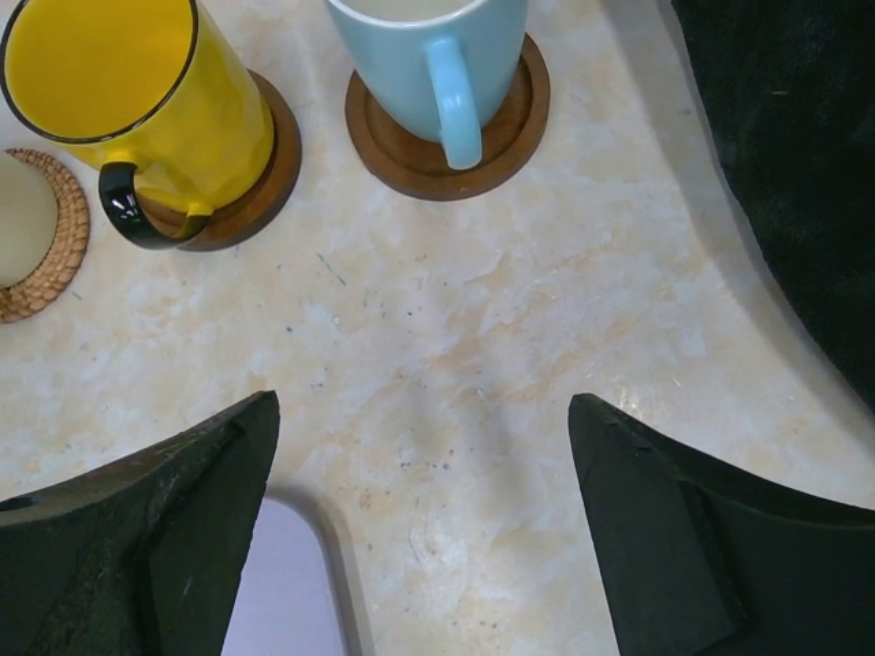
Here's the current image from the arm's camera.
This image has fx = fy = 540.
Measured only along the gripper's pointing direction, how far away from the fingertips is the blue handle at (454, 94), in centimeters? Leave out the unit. 9.6
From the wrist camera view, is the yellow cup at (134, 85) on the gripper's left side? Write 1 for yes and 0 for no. 1
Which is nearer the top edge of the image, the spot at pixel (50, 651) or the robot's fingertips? the robot's fingertips
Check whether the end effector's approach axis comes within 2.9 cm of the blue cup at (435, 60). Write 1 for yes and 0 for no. 0
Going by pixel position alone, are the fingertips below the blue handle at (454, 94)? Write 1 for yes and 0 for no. 1
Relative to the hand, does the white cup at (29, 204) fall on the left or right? left
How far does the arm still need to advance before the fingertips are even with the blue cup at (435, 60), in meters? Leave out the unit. 0.109
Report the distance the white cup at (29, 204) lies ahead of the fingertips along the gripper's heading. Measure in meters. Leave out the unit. 0.161
